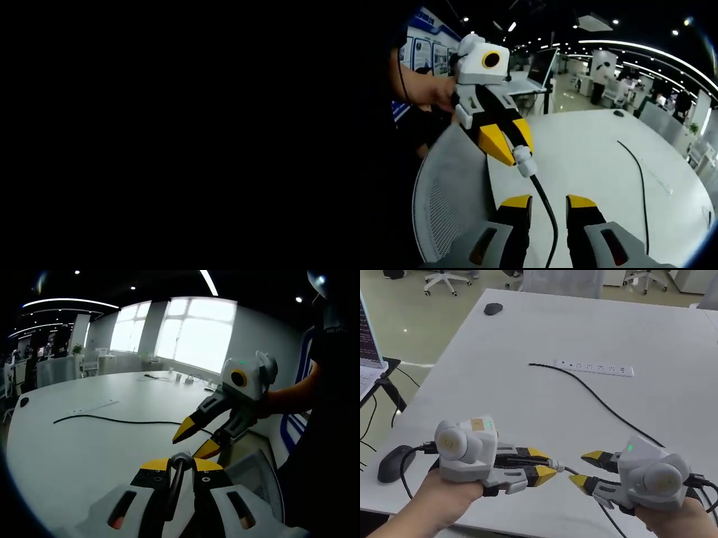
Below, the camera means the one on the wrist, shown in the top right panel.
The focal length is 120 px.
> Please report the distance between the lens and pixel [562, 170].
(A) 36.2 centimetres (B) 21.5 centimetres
A
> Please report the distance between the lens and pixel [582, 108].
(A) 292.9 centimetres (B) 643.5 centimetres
A
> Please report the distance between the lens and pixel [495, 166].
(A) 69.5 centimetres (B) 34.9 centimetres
B
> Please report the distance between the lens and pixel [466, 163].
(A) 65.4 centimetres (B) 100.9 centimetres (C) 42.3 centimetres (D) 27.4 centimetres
D
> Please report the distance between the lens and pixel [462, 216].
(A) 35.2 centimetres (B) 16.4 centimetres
B
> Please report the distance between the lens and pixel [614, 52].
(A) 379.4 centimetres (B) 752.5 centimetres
A
